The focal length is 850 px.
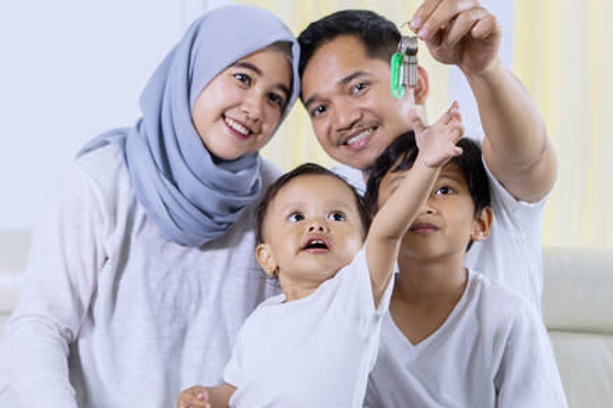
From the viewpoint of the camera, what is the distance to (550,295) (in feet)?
7.03

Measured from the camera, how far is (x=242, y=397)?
121 cm

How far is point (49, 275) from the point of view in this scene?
138 centimetres

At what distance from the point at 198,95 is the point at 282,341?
0.51 m

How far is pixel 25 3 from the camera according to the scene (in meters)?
2.77

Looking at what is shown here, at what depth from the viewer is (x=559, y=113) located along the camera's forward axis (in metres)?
2.97

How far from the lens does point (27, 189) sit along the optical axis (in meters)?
2.78

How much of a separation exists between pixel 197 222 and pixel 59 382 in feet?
1.08

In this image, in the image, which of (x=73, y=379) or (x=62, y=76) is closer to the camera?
(x=73, y=379)

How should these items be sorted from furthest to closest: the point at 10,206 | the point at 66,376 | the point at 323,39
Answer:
the point at 10,206, the point at 323,39, the point at 66,376

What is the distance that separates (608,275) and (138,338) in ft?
4.25

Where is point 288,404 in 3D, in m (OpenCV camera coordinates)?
(-0.02, 0.27, 1.14)

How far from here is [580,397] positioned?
201 cm

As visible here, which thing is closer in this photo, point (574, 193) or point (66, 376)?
point (66, 376)

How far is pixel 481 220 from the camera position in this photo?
4.54 ft

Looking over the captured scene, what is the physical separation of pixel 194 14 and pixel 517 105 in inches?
71.3

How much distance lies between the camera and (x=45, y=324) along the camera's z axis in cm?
136

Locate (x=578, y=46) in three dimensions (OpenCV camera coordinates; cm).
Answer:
(95, -55, 297)

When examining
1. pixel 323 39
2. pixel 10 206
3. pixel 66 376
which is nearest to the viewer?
pixel 66 376

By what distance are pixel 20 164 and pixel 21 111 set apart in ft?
0.57

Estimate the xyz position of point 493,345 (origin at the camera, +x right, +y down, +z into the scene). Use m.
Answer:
(0.28, 0.21, 1.28)

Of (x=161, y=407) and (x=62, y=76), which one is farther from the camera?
(x=62, y=76)

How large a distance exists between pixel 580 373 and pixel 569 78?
1279 millimetres
